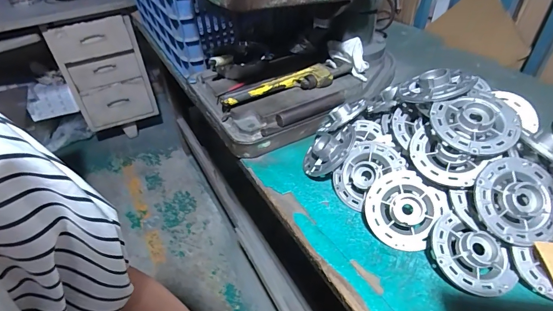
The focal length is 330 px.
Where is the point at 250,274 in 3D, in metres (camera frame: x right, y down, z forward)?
(-0.097, 0.434, 1.212)

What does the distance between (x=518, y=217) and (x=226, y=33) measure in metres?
0.716

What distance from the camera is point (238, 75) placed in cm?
73.5

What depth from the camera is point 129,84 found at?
1628 mm

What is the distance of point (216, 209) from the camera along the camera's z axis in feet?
4.722

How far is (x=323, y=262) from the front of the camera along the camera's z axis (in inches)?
18.53

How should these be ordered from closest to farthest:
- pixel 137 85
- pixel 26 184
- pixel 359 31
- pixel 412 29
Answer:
pixel 26 184 → pixel 359 31 → pixel 412 29 → pixel 137 85

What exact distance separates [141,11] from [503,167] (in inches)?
47.65

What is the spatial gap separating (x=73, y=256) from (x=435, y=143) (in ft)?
1.581

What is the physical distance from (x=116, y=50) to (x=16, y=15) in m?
0.458

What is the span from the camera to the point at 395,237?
48.0 centimetres

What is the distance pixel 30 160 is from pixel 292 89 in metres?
0.565

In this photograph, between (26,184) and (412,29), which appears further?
(412,29)

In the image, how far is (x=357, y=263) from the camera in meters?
0.466

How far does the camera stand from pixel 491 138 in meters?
0.470

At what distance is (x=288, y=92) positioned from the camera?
0.701m

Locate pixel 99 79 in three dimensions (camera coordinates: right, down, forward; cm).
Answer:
(-85.1, -36.6, 155.9)

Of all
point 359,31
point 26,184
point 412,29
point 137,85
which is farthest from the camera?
point 137,85

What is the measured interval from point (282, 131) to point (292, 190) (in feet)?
0.429

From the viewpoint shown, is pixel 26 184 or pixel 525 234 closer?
pixel 26 184

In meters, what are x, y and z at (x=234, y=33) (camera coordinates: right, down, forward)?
(-0.111, -0.321, 0.873)

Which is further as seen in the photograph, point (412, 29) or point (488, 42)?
point (412, 29)

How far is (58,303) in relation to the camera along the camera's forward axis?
217 mm
